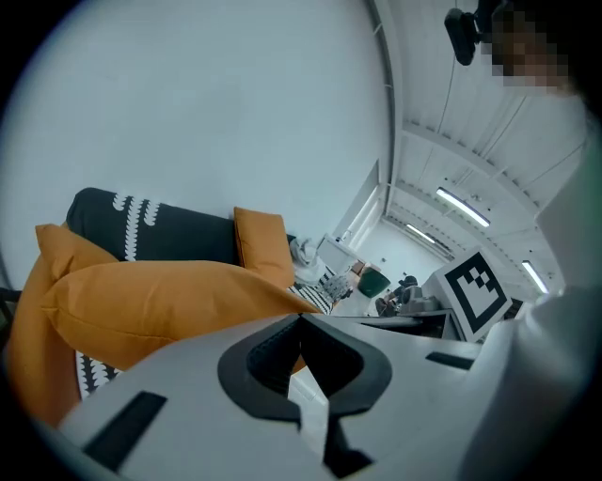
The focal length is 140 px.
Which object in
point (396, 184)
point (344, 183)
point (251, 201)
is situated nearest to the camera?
point (251, 201)

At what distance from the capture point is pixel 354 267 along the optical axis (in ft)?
14.526

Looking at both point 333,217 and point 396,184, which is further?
point 396,184

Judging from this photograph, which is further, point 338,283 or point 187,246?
point 338,283

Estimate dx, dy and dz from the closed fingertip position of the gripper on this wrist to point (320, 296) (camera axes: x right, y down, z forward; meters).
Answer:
(0.157, 0.388, 0.975)

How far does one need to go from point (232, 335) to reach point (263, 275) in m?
0.670

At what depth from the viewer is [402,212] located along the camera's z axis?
4.082m

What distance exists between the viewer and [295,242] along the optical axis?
1100 millimetres

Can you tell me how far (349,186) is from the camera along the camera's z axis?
162.2cm

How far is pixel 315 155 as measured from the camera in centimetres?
93.2

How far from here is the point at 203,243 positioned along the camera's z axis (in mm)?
596

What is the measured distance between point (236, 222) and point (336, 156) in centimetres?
100.0

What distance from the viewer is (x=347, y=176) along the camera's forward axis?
1.447 metres

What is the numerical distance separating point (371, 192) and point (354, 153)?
1935 millimetres

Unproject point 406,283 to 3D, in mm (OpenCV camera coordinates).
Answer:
(1423, 558, 1585)

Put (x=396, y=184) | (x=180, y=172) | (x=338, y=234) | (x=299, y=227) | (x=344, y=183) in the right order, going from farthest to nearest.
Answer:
(x=396, y=184) > (x=338, y=234) > (x=344, y=183) > (x=299, y=227) > (x=180, y=172)

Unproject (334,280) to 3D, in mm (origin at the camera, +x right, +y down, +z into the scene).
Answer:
(305, 344, 1202)

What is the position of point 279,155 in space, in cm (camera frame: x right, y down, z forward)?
(-11.2, -49.0, 73.2)

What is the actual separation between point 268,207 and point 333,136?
2.472ft

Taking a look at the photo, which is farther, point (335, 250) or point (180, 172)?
point (335, 250)

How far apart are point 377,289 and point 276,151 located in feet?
10.760

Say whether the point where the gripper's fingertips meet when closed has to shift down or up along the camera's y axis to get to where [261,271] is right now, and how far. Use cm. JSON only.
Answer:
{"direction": "down", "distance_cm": 10.5}

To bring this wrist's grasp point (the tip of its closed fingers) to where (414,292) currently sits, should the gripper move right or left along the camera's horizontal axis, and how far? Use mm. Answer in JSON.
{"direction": "right", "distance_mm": 119}

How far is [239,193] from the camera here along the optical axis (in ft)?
2.261

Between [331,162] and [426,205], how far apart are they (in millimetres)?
3081

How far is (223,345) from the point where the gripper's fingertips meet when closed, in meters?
0.070

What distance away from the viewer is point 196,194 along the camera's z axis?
0.530 m
